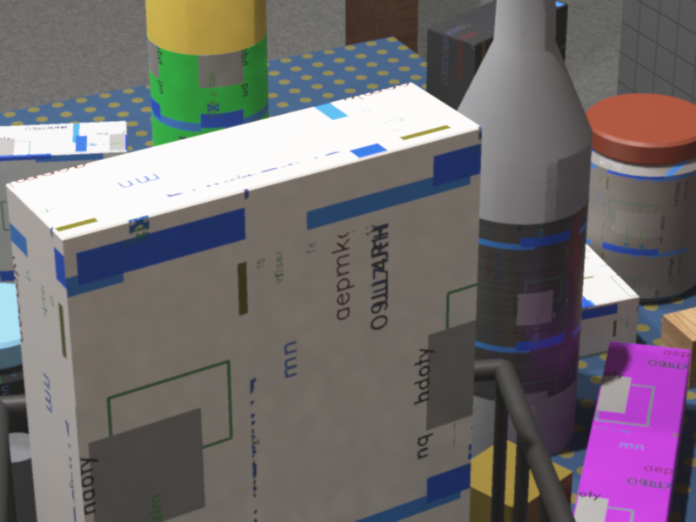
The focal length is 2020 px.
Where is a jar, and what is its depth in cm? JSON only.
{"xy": [645, 191], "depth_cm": 124.0}
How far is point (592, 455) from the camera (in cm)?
106.1
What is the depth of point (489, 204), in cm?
105.4
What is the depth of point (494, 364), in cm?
96.1
